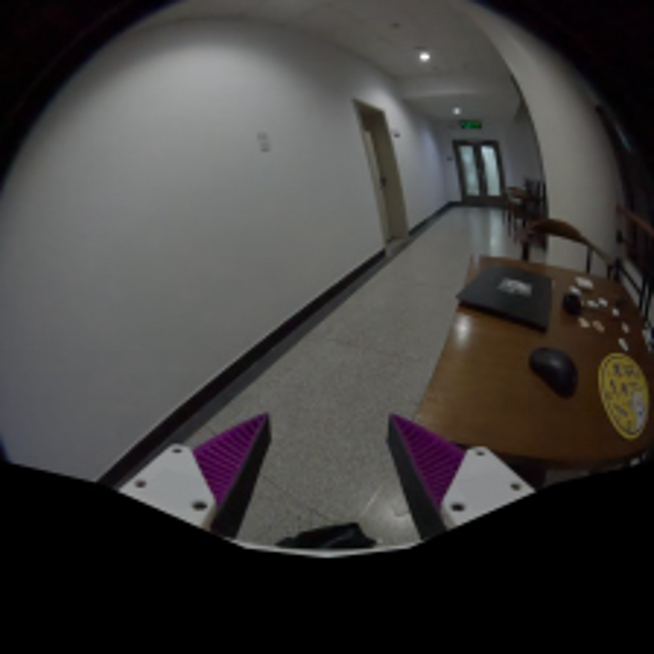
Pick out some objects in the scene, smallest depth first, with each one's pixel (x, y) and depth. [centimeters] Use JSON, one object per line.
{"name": "black laptop", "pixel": [521, 296], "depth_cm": 46.5}
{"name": "glass double door", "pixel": [480, 164], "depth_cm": 484.7}

